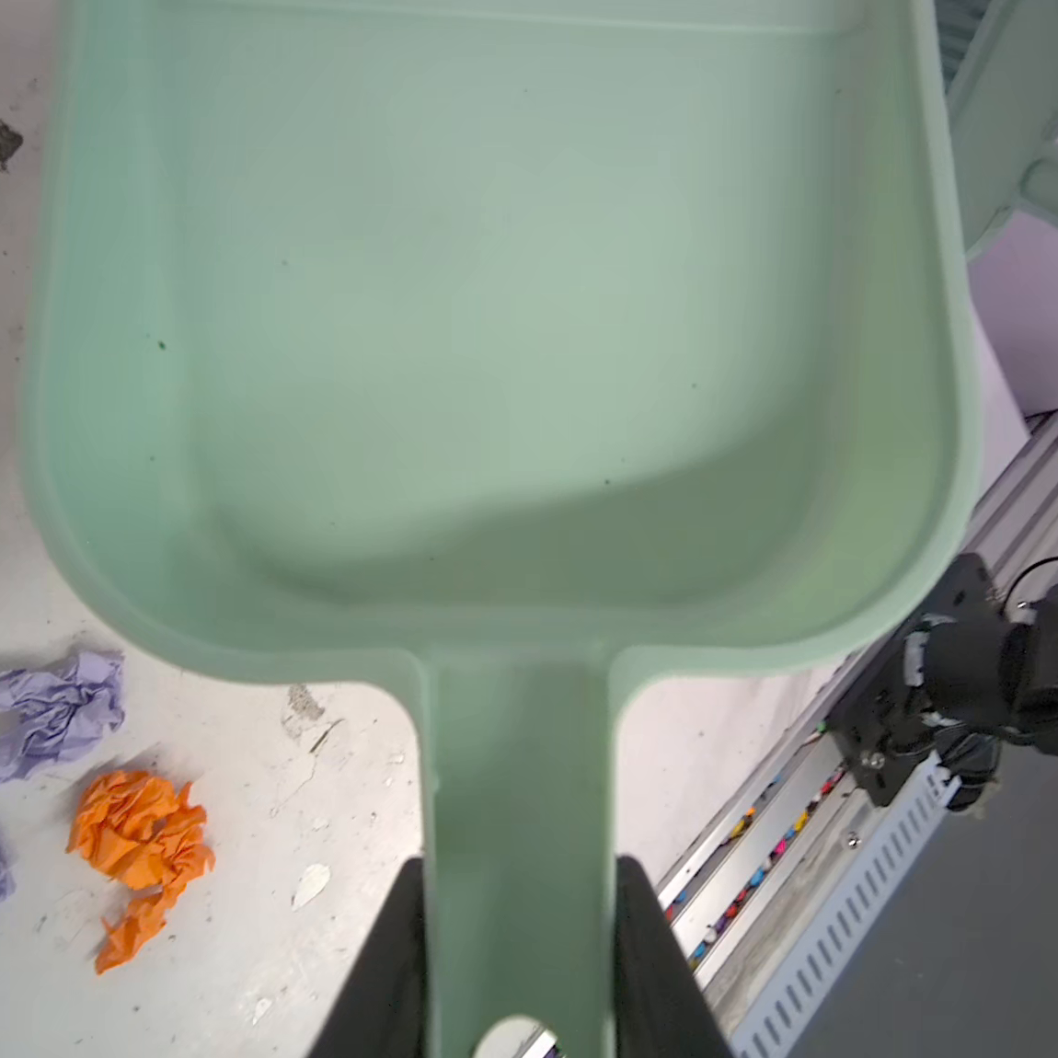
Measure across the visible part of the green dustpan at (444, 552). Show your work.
Real span ~ 12.6 cm
Edge pixels: (50, 552), (954, 552)
Span in the image = 954 - 50 = 904 px
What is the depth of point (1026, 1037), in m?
0.450
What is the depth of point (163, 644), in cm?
8.3
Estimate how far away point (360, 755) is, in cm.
27.8
